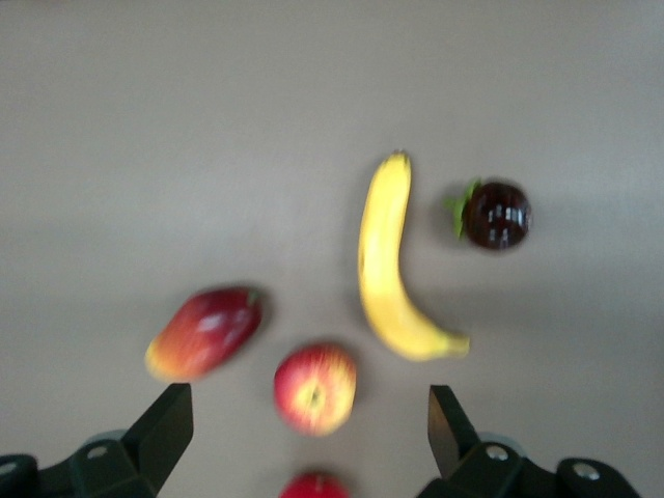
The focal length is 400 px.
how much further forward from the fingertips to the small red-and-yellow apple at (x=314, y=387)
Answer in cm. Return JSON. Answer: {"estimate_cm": 16.9}
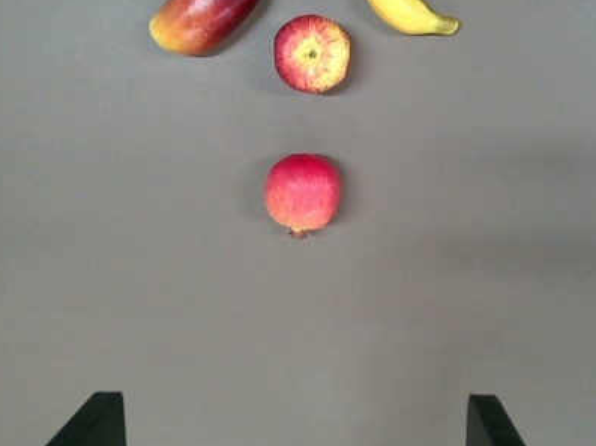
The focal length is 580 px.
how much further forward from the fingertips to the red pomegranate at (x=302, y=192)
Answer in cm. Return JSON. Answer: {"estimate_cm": 40.9}
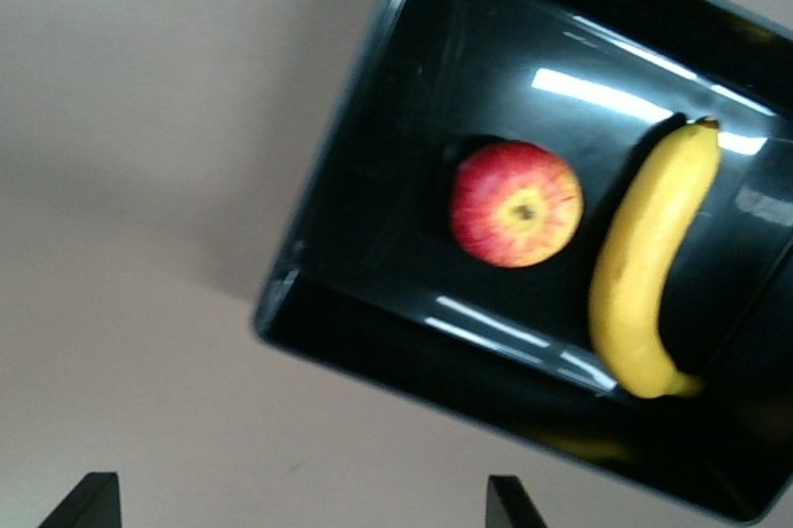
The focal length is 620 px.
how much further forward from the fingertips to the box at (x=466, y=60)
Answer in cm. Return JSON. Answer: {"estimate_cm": 23.4}
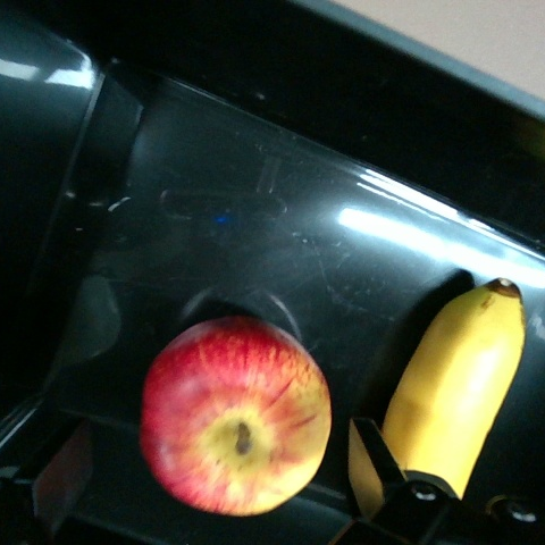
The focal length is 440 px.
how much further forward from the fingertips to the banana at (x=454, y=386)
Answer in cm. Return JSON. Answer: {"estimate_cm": 2.3}
